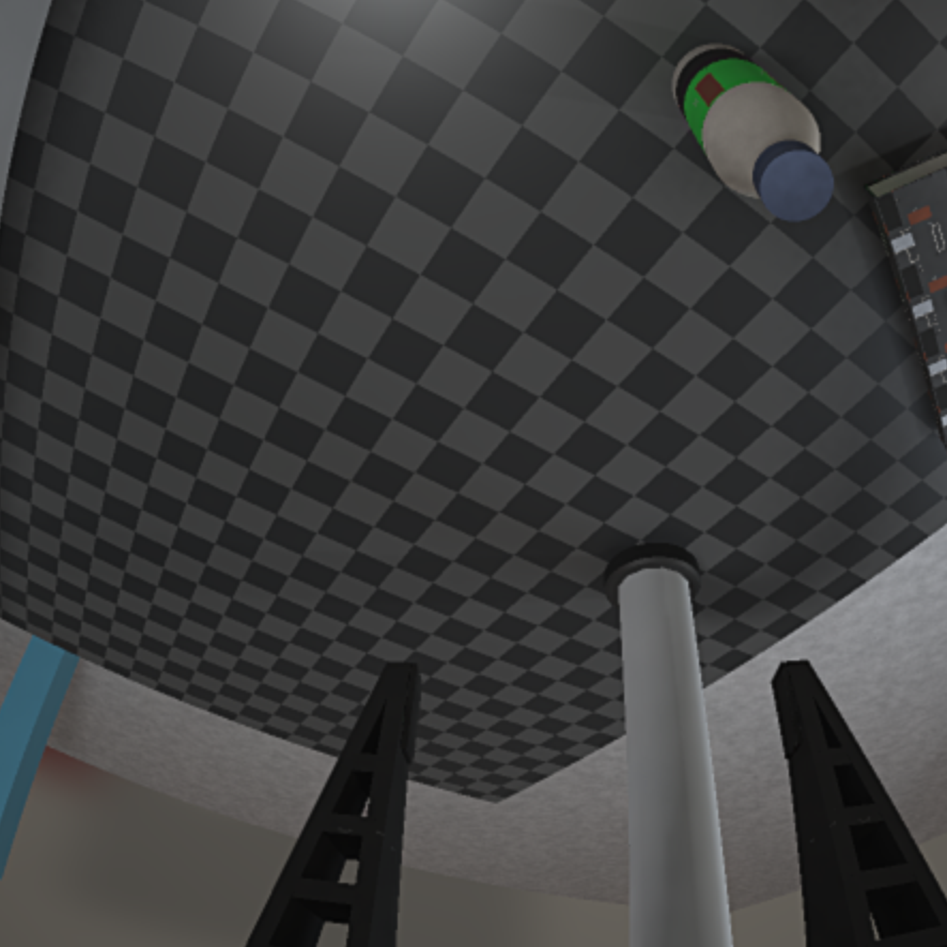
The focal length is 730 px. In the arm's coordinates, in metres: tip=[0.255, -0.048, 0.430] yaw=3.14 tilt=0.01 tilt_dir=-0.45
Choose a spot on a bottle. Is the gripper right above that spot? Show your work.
Bottle: at (753, 131)
Going straight down, the gripper lands at: (569, 95)
Offset right in the image ≈ 0.073 m
Offset up in the image ≈ 0.023 m, after correcting for the viewing angle (in raw pixels, the point is below the landing spot)
Image right, in the arm's axes = (cos(yaw), sin(yaw)) = (cos(3.14), sin(3.14)) = (-1.000, 0.002)
Image up, in the arm's axes = (-sin(yaw), cos(yaw)) = (-0.002, -1.000)
Move = offset right * image right + offset up * image up = 0.073 * (-1.000, 0.002) + 0.023 * (-0.002, -1.000) = (-0.073, -0.023) m
New position = tip + move = (0.255, -0.048) + (-0.073, -0.023) = (0.182, -0.071) m
Distance to move = sqrt((-0.073)^2 + (-0.023)^2) = 0.077 m
Lined up (within 0.02 m)? 0.077 >= 0.02, so no
